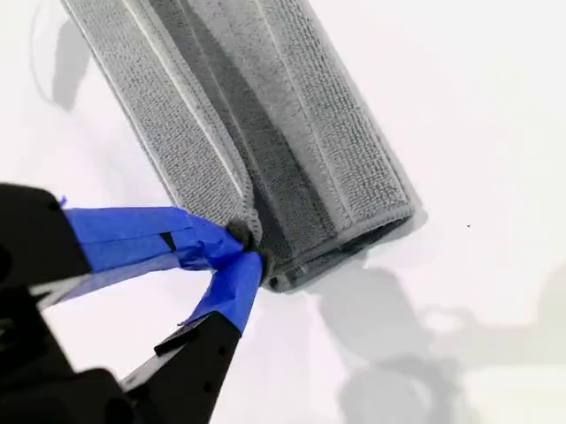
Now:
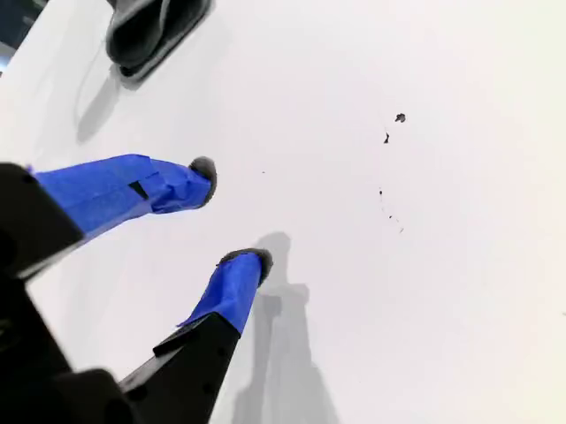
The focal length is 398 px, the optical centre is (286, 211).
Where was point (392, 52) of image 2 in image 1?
out of view
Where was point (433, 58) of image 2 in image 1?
out of view
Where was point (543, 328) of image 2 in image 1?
out of view
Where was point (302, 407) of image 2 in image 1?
out of view
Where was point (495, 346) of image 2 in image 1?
out of view
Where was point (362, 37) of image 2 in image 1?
out of view
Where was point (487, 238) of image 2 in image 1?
out of view
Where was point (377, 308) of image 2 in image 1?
out of view
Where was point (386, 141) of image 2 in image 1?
out of view
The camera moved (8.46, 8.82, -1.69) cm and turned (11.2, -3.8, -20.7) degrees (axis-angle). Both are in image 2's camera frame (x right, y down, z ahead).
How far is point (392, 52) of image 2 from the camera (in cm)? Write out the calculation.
In image 1: out of view, so can't triangulate
Estimated depth: about 13.4 cm
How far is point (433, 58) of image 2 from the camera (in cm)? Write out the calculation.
In image 1: out of view, so can't triangulate
Estimated depth: about 12.4 cm
